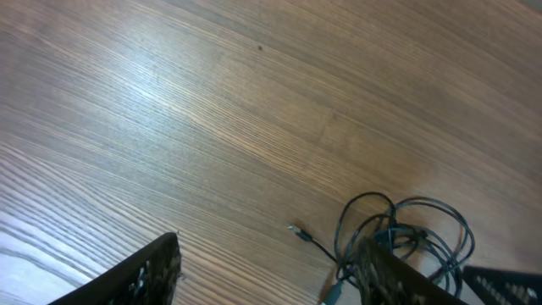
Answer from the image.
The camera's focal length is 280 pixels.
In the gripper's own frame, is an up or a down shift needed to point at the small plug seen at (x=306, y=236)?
Down.
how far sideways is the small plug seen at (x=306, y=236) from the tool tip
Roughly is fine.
45 mm to the right.
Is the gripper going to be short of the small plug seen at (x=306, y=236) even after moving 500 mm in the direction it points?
Nope.
